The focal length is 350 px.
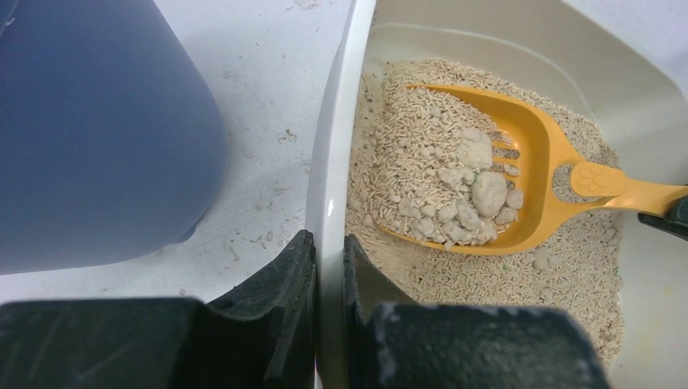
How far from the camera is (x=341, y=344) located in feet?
0.367

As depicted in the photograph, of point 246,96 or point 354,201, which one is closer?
point 354,201

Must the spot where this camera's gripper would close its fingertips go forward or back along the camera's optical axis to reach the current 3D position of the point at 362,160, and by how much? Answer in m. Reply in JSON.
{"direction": "forward", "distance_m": 0.088}

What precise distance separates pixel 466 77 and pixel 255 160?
21.6cm

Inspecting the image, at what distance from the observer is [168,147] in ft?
0.719

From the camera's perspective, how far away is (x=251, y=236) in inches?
13.78

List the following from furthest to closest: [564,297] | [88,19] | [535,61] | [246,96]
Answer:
[246,96] > [564,297] > [535,61] > [88,19]

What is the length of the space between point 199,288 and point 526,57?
354 millimetres

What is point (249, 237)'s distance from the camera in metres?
0.350

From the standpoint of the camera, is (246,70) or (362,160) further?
(246,70)

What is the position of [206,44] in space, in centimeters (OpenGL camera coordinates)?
(-15.1, 17.2, -38.8)

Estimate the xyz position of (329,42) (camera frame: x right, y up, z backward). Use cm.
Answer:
(-1.4, 17.3, -38.7)

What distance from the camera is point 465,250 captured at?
0.795 ft

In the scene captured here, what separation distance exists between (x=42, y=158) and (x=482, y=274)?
0.282m

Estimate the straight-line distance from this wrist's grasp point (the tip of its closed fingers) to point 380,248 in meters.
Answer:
0.098

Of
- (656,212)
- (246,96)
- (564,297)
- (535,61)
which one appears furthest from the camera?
(246,96)

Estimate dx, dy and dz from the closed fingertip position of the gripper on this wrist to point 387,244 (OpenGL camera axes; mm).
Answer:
(37, -15, -94)

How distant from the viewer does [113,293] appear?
34.1 cm

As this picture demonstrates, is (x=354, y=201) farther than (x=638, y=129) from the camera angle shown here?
No

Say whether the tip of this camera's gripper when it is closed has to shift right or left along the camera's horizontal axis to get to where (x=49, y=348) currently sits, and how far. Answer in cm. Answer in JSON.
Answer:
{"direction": "left", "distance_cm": 2.1}

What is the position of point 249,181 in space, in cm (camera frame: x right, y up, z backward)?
(-9.5, 1.8, -36.0)

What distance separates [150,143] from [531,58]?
0.924ft

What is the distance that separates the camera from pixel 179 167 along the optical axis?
0.243 metres

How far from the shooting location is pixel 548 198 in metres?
0.230

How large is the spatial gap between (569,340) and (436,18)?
0.261 meters

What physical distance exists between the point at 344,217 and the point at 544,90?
0.261 metres

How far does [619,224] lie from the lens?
319 millimetres
